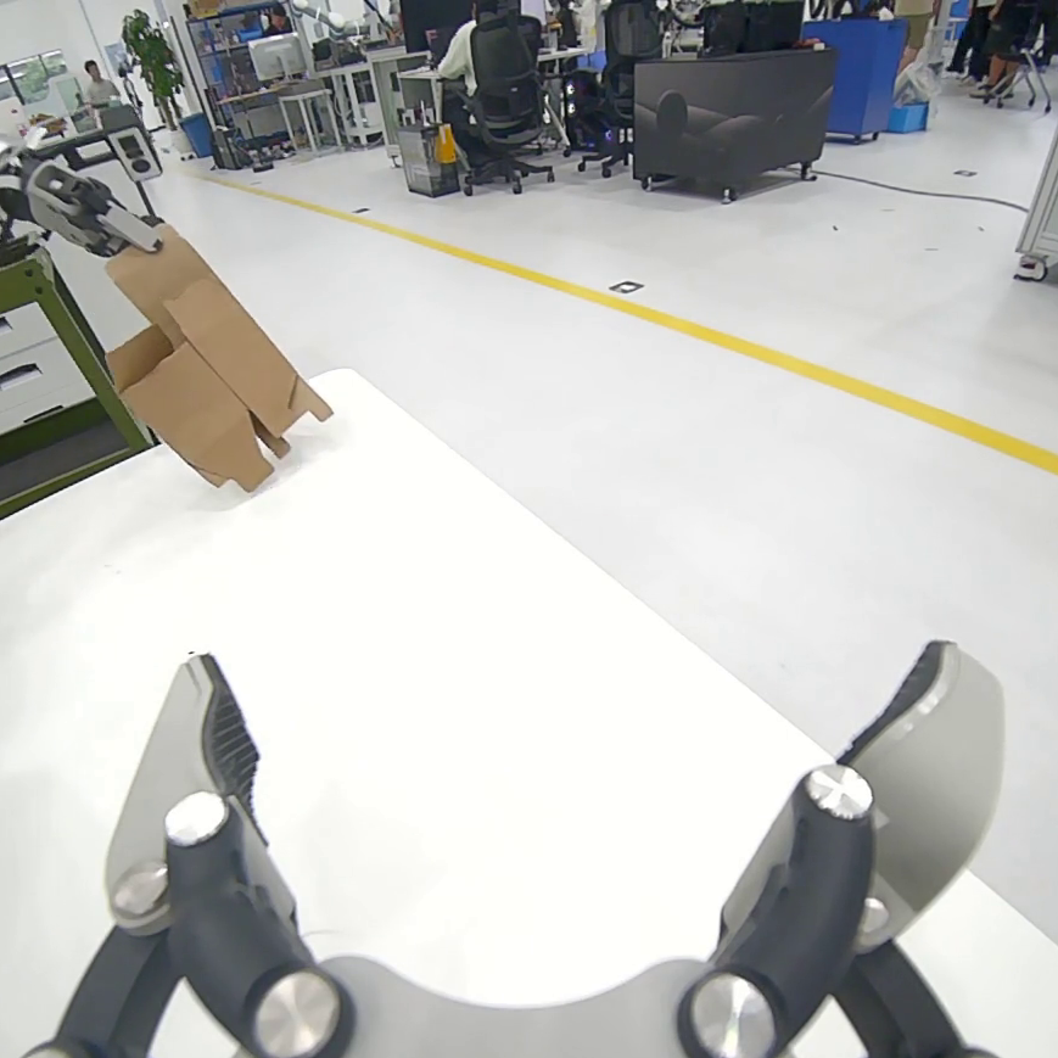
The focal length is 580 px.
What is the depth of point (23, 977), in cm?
31.5
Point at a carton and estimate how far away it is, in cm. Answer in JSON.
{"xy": [202, 373], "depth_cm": 55.0}
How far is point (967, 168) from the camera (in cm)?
319.1
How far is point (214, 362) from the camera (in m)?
0.554
